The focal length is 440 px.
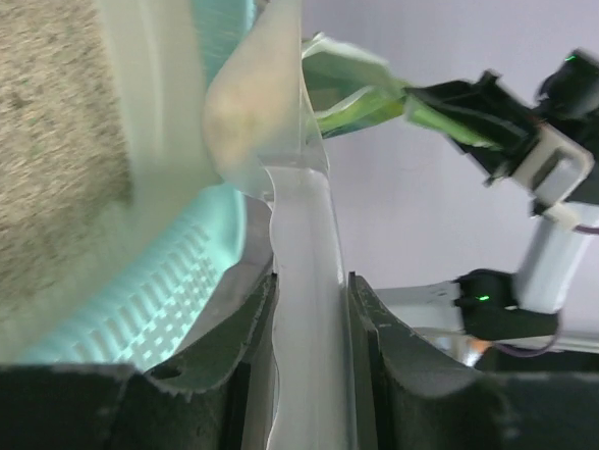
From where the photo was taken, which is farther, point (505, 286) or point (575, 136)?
point (505, 286)

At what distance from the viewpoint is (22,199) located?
1.045ft

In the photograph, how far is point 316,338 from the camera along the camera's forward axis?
125 mm

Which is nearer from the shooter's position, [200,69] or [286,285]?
[286,285]

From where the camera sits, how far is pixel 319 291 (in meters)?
0.13

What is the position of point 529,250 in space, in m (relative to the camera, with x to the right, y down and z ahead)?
(0.309, 0.034, 0.576)

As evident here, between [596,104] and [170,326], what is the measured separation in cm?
44.9

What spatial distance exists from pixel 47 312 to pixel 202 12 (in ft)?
0.88

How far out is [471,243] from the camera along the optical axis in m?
0.95

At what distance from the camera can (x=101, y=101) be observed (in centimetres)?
38.4

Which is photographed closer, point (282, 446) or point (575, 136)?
point (282, 446)

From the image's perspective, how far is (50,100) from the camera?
33.6cm

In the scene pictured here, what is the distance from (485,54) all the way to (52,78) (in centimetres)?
70.1

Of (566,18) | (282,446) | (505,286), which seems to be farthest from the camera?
(566,18)

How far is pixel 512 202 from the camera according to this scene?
0.89 metres

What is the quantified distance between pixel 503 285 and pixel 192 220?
0.46m

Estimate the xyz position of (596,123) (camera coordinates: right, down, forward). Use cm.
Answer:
(30.5, -10.4, 43.4)

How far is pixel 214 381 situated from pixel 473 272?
64.3 centimetres

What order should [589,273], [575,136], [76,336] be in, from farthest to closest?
[589,273], [575,136], [76,336]

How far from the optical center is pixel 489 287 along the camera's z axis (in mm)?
612

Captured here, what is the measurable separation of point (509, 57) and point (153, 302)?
29.10 inches

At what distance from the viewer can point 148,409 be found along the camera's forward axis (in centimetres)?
4.0

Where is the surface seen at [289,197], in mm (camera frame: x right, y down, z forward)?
(-3, -10, 156)
